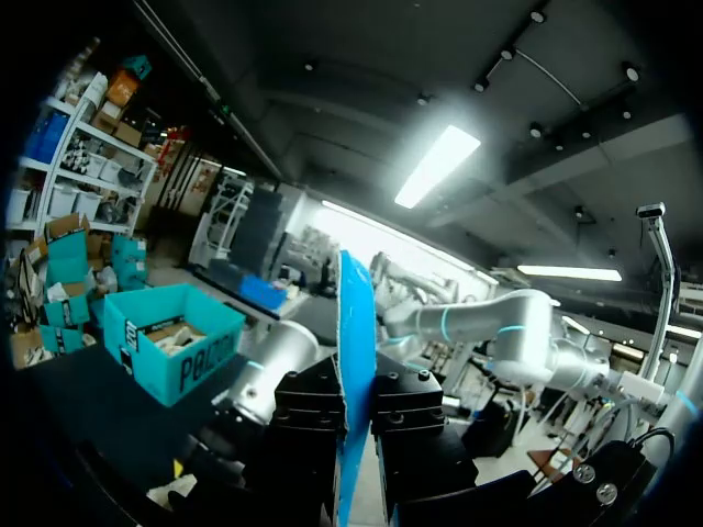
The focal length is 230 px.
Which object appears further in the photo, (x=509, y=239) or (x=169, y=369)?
(x=509, y=239)

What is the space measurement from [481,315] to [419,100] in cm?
246.5

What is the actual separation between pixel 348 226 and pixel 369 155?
5.841ft

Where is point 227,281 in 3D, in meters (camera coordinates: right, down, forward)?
(-1.007, 0.090, 1.600)

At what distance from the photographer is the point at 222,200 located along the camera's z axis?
3.965m

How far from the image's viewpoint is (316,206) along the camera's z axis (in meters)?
5.067

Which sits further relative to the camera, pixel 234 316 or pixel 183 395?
pixel 234 316

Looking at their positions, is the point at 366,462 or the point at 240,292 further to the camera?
the point at 240,292

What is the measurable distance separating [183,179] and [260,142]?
162.6 cm

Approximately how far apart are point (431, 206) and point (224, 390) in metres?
4.567

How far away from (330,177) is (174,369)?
16.827 feet

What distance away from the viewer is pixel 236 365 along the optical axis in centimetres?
67.6

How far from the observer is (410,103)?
208.4 cm

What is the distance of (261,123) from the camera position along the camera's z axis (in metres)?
3.036

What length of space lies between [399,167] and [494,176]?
5.210 feet

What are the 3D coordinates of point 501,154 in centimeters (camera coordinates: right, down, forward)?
(163.0, -131.7, 203.1)

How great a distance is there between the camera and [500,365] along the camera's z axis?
13.61 inches

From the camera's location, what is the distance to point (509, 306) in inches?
15.07

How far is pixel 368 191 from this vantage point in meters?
4.877

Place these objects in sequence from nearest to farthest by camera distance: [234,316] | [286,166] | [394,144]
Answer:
[234,316] < [394,144] < [286,166]

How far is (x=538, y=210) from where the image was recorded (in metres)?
2.306

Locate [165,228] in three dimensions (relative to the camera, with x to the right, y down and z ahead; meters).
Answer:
(-3.496, -0.747, 3.088)

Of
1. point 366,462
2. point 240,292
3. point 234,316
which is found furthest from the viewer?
point 240,292
